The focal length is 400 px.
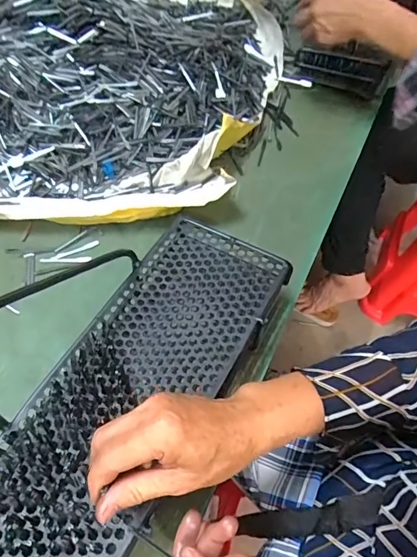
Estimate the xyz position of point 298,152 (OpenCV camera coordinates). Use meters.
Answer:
(0.139, -0.200, 0.714)

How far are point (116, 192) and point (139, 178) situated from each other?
4.8cm

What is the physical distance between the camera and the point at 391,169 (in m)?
0.916

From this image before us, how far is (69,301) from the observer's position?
47.5 cm

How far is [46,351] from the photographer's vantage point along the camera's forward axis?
44.7 centimetres

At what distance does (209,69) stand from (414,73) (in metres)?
0.301

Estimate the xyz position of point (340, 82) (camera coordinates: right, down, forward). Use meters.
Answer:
(0.226, -0.343, 0.807)

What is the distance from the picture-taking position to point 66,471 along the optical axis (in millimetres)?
311

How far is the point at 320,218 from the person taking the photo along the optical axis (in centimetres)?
59.7

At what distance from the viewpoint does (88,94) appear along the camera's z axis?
66.1 cm

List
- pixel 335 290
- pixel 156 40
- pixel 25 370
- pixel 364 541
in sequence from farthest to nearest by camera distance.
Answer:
pixel 335 290 → pixel 156 40 → pixel 25 370 → pixel 364 541

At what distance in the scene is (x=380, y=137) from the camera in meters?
0.847

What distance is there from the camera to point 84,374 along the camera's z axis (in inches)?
14.07

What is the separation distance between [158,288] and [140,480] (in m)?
0.220

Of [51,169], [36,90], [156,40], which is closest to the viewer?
[51,169]

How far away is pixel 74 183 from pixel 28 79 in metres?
0.227

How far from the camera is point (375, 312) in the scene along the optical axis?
1.290m

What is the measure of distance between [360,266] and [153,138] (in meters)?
0.722

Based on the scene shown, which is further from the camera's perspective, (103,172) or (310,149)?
(310,149)

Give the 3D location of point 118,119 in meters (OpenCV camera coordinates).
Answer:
(-0.148, -0.245, 0.649)

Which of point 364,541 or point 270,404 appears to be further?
point 364,541

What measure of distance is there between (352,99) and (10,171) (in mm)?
609
